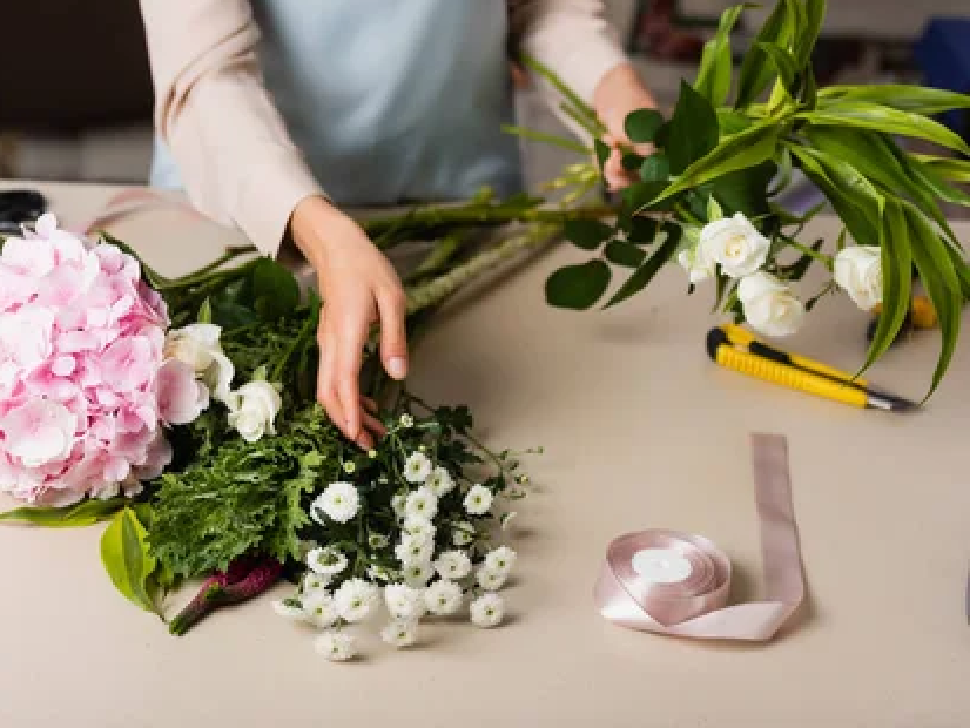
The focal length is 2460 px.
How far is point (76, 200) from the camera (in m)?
2.005
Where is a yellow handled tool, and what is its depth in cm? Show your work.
Location: (795, 372)
Edge pixels: (708, 341), (914, 407)
Apparent size = √((914 - 708)² + (407 - 341)²) = 216 px
Real size ≈ 15.6 cm
Depth = focal length · real size / apparent size = 2460 · 15.6 / 216 = 177.7 cm
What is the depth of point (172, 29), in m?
1.847
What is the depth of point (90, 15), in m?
2.927
